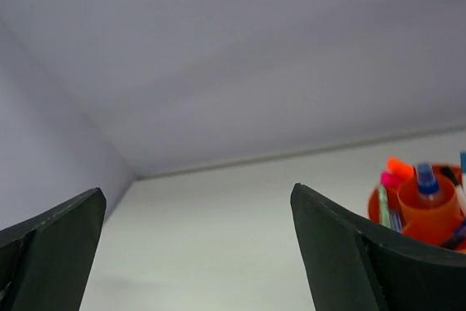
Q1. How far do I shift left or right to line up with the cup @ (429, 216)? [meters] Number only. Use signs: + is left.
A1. -0.268

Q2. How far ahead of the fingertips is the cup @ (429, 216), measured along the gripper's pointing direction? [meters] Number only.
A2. 0.104

